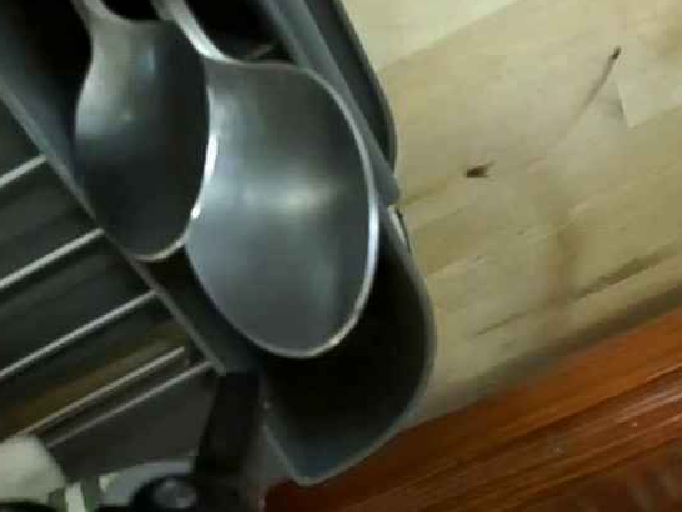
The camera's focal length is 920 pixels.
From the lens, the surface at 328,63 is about 201 millimetres away.
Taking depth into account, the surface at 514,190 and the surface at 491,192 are 10 millimetres apart.
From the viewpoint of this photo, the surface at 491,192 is 385 millimetres away.
